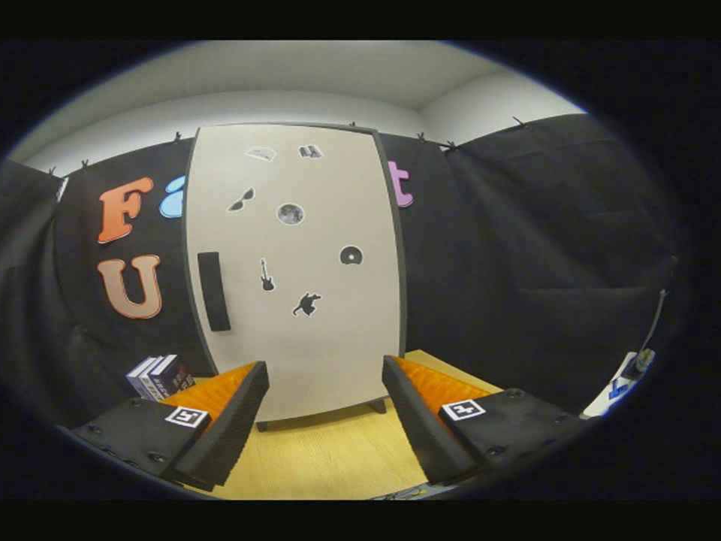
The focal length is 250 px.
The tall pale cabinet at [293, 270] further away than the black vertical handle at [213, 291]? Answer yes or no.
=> yes
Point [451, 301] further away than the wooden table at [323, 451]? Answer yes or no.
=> yes
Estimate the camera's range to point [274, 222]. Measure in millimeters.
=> 377 millimeters
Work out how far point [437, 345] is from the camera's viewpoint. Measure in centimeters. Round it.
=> 122 centimeters
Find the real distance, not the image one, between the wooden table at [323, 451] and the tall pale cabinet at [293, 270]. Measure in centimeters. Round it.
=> 45 centimeters
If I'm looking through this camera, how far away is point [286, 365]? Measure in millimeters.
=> 396 millimeters
